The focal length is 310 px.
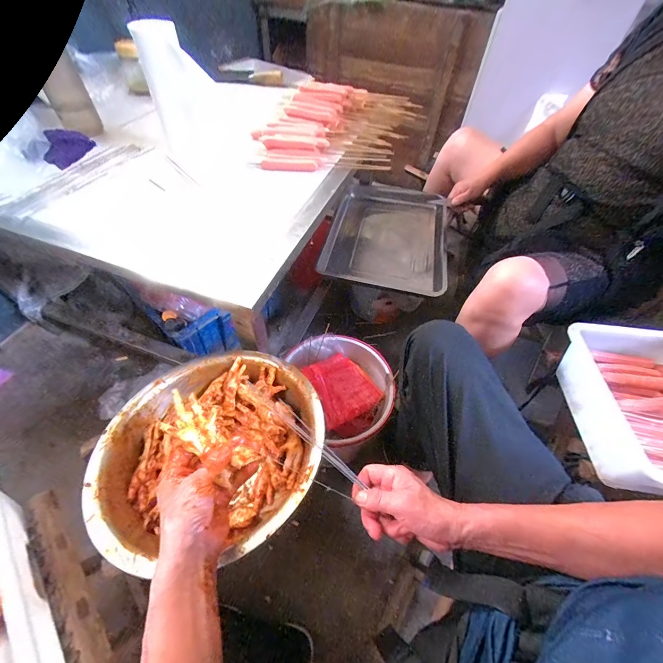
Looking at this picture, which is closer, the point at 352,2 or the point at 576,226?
the point at 576,226

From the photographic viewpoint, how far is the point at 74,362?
900mm

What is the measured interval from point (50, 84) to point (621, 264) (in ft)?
3.84

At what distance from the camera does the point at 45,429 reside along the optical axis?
2.639 feet

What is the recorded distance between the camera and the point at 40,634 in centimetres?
39.9

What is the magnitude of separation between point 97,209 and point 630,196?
0.97 m

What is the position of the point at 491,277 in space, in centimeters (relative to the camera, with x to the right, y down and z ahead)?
(28.8, -9.7, 56.7)

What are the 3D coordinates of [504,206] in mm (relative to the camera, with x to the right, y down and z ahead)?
(437, -314, 792)

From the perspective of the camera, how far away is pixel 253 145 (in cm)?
65.7

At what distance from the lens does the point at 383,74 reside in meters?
1.35

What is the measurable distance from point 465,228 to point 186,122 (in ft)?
3.79

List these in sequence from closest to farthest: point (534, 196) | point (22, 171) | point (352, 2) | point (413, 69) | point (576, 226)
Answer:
point (22, 171) → point (576, 226) → point (534, 196) → point (352, 2) → point (413, 69)

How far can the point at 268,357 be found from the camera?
1.801 feet

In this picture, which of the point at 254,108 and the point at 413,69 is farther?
the point at 413,69

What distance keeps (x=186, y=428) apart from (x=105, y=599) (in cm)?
30.5

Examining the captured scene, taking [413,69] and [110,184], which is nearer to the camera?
[110,184]

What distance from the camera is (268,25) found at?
1269 millimetres

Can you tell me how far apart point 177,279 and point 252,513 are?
0.36m

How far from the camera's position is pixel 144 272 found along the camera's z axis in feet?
1.57

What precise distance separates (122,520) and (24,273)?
79.1cm

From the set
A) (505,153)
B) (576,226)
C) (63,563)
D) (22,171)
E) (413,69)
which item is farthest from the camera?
(413,69)

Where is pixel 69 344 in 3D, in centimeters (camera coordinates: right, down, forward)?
(-79.7, 4.0, 95.4)

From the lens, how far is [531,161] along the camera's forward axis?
3.023ft
